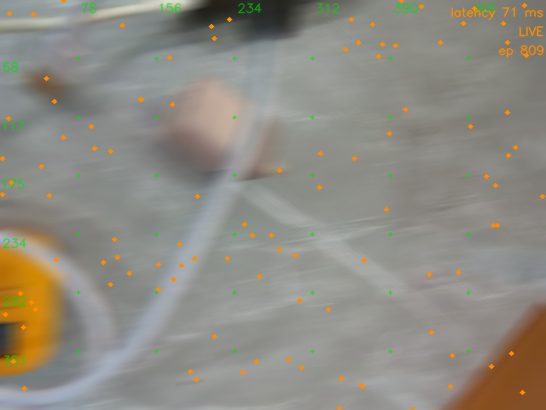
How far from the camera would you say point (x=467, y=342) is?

That's 37.4 centimeters.

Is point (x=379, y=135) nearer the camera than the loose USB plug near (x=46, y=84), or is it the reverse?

The loose USB plug near (x=46, y=84) is nearer.

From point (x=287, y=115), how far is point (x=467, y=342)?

Looks like 29.6 centimeters.

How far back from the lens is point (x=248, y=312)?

22.6 centimeters from the camera.

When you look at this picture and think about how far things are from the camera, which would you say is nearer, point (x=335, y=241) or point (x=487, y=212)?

Point (x=335, y=241) is closer to the camera.

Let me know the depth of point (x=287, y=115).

Roughly 23.9 centimeters.

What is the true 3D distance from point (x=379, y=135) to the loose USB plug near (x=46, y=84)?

Around 21.9 centimeters, point to point.

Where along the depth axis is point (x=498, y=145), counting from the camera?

I'd say 39.4 centimeters.

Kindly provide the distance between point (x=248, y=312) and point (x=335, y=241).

8.0 centimeters or so.

